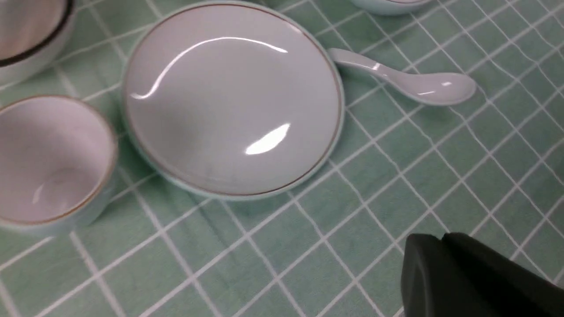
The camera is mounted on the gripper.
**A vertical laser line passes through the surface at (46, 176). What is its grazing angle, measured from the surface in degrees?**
86

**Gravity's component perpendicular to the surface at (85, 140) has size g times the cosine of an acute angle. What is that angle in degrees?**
85

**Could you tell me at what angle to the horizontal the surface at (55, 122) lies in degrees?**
86

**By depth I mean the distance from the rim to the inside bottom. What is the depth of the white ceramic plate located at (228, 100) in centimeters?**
1.5

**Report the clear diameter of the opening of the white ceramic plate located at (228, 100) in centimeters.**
16.5

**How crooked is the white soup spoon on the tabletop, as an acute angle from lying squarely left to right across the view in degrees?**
8

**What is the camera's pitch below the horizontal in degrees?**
63

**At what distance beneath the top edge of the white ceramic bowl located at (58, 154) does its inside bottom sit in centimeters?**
6.9

